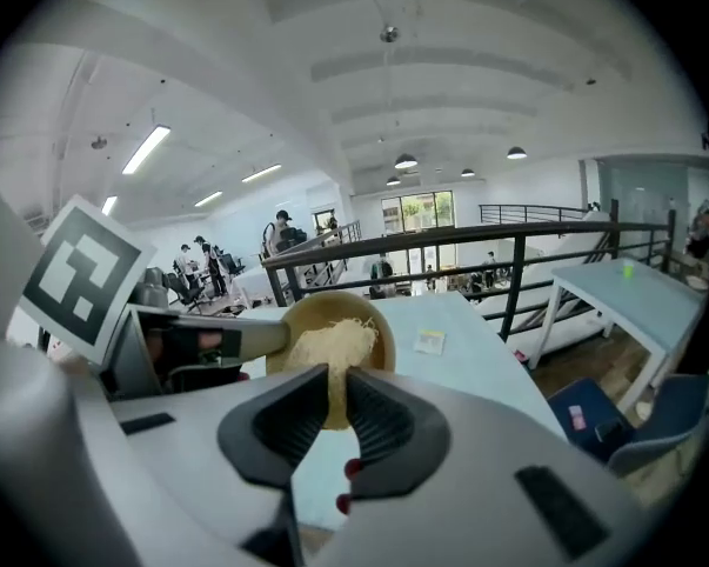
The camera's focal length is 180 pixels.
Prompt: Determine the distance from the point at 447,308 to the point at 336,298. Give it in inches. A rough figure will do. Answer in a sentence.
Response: Measured point to point, the point at 447,308 and the point at 336,298 are 25 inches apart.

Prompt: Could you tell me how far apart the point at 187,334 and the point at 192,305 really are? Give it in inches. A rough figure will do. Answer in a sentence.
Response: The actual distance between the point at 187,334 and the point at 192,305 is close to 182 inches.

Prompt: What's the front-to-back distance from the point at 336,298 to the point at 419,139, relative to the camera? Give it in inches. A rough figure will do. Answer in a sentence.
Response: The offset in depth of the point at 419,139 relative to the point at 336,298 is 159 inches.

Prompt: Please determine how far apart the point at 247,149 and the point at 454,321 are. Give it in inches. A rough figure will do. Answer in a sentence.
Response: The distance separating the point at 247,149 and the point at 454,321 is roughly 195 inches.

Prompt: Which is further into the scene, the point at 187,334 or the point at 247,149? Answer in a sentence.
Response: Between the point at 187,334 and the point at 247,149, the one lying at greater depth is the point at 247,149.

